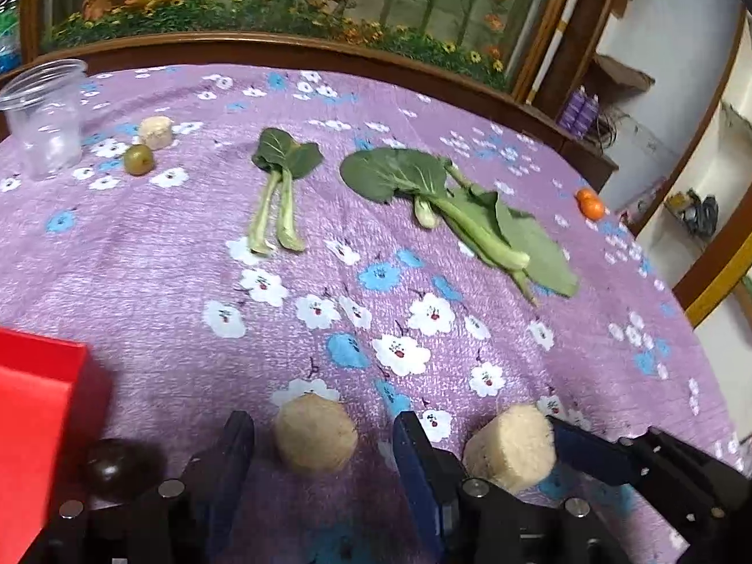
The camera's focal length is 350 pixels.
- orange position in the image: <590, 204>
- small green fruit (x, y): <138, 158>
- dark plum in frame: true
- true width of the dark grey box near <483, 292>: no dark grey box in this image
